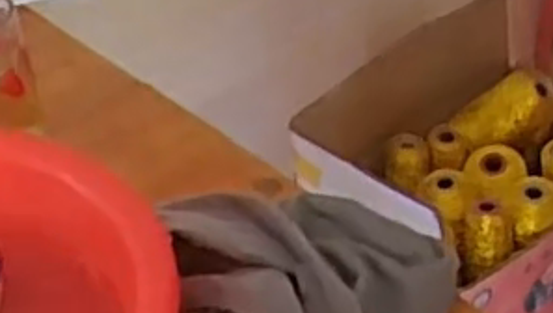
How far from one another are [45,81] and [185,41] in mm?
439

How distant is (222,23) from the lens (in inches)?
45.11

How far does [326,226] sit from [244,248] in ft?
0.144

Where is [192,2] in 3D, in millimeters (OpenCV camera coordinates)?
(-84, -156, 1123)

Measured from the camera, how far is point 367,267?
495 millimetres

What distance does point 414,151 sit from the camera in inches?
46.87

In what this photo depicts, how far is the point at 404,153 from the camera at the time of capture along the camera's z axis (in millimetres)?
1192

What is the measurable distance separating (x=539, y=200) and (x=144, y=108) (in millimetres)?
568

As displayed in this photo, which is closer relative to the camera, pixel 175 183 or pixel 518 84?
pixel 175 183

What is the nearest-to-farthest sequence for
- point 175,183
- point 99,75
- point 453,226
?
1. point 175,183
2. point 99,75
3. point 453,226

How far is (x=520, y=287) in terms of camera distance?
1.086m

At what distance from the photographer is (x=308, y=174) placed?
1097 millimetres

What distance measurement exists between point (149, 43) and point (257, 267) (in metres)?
0.637

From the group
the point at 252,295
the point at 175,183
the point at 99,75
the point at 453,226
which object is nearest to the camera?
the point at 252,295

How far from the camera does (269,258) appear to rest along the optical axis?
1.665 ft

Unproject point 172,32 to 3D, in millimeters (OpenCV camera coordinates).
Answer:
(-104, -125, 1120)

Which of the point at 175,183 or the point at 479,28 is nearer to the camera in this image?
the point at 175,183

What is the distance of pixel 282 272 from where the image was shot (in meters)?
0.502

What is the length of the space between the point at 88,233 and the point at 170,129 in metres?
0.174

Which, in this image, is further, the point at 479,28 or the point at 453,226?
the point at 479,28

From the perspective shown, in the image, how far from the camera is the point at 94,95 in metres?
0.687

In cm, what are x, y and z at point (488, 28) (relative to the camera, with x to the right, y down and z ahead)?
(24.9, -15.1, 125.5)

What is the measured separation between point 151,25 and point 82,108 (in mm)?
443
